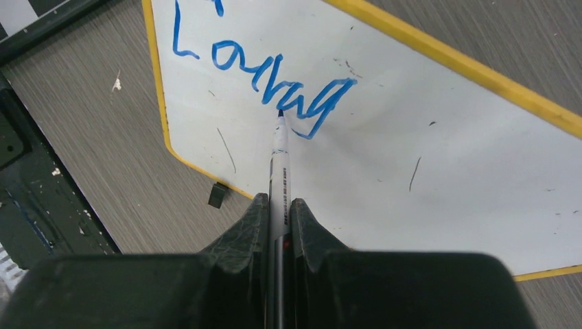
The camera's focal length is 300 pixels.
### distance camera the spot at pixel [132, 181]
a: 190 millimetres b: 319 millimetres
b

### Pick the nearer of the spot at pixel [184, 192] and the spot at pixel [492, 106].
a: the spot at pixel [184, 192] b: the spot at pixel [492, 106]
b

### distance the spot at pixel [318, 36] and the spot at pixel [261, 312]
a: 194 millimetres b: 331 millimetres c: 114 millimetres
c

